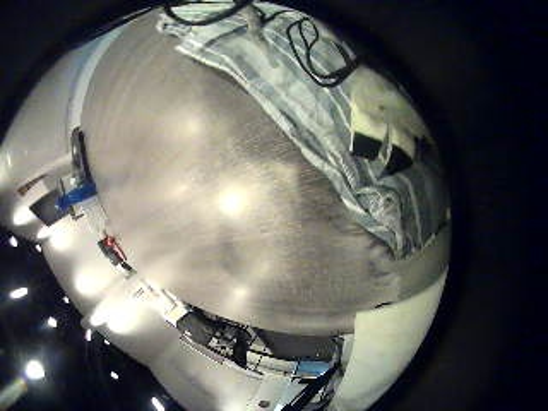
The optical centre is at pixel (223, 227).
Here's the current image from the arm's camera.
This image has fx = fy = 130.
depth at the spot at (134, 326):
274.3 cm
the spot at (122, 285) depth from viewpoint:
340.5 cm
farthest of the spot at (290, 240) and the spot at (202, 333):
the spot at (202, 333)
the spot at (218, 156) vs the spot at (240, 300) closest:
the spot at (218, 156)
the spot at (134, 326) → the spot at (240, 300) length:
468.8 cm
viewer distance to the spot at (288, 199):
9.5 cm
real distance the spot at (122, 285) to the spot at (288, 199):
517.3 cm
